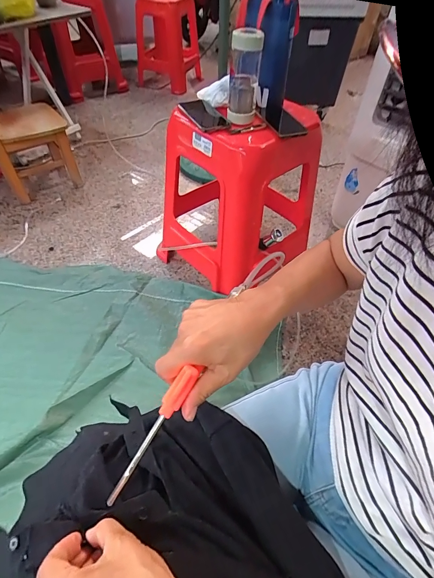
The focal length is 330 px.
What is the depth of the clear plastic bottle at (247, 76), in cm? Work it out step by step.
Edges: (248, 27), (242, 125)
Physical size across the line of sight ≈ 22.2 cm
Apparent size = √((248 − 242)² + (125 − 27)²) = 98 px
Depth = focal length × physical size ÷ apparent size = 330 × 22.2 ÷ 98 = 74.8 cm
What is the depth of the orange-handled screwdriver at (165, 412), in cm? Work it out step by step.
Edges: (196, 365), (107, 506)
Physical size across the line of sight ≈ 15.2 cm
Apparent size = √((196 − 107)² + (506 − 365)²) = 167 px
Depth = focal length × physical size ÷ apparent size = 330 × 15.2 ÷ 167 = 30.0 cm
